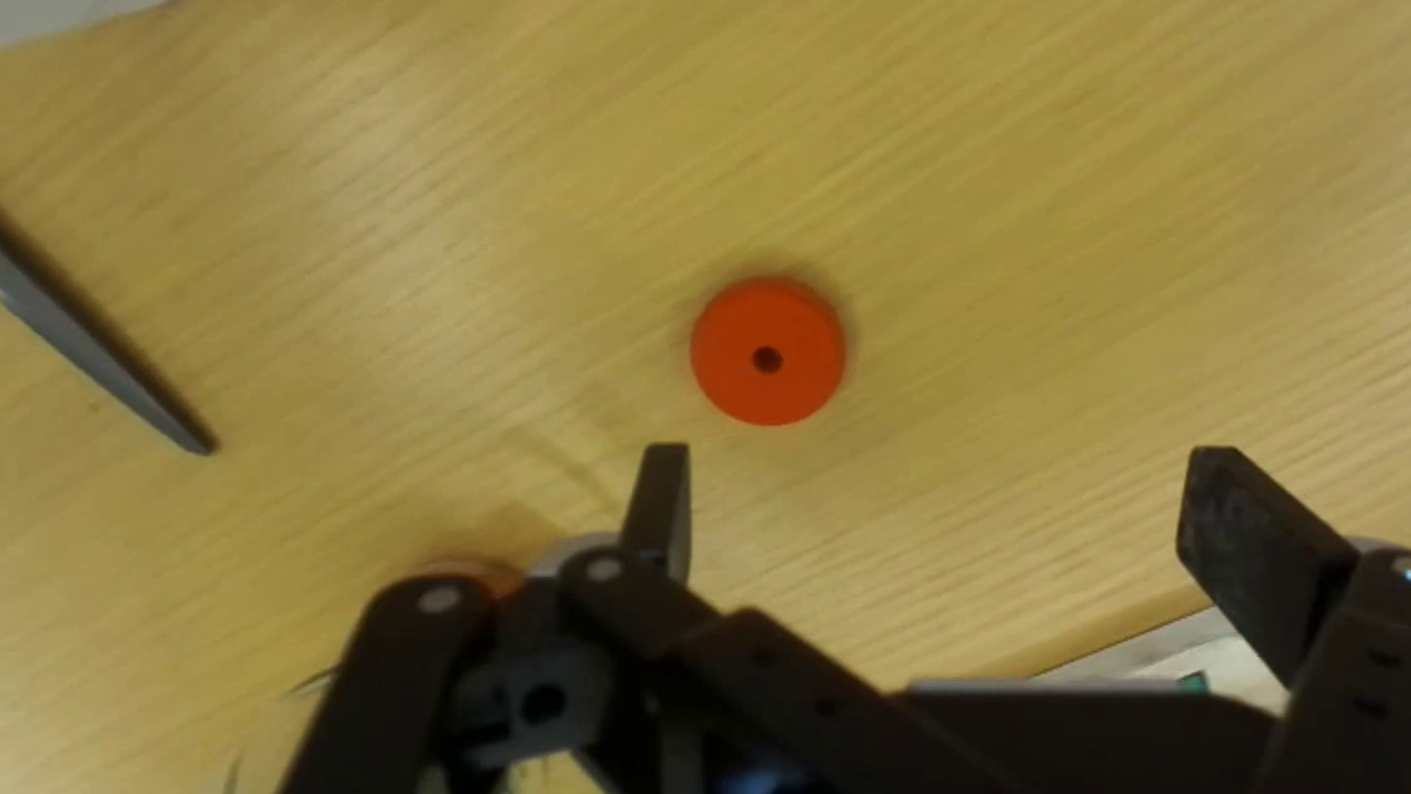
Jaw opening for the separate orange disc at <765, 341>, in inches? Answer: 1.4 in.
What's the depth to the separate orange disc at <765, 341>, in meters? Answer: 0.217 m.
